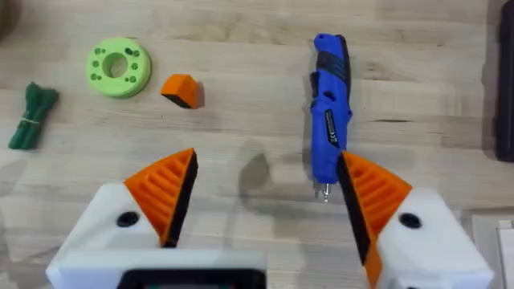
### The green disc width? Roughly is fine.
Roughly 90 millimetres

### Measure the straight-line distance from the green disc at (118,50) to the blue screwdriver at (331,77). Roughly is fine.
Roughly 303 millimetres

